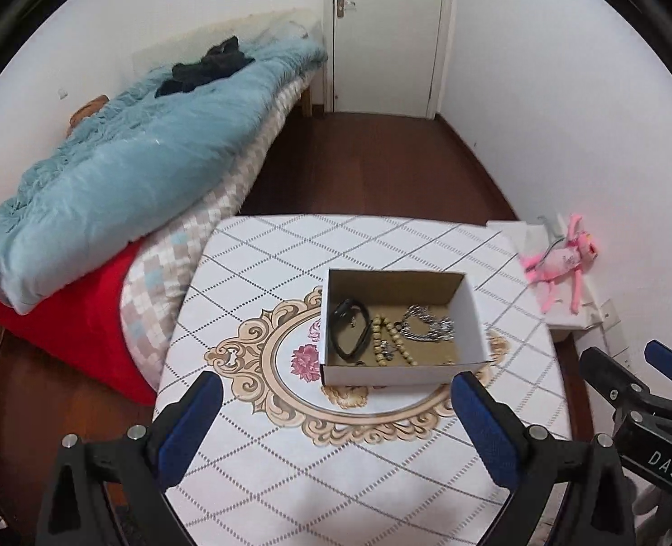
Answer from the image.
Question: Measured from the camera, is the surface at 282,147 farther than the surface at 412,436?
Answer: yes

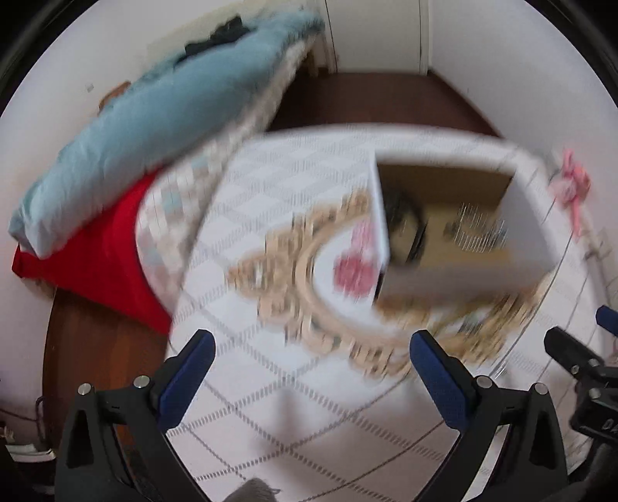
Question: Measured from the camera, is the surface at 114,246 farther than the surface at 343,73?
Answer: no

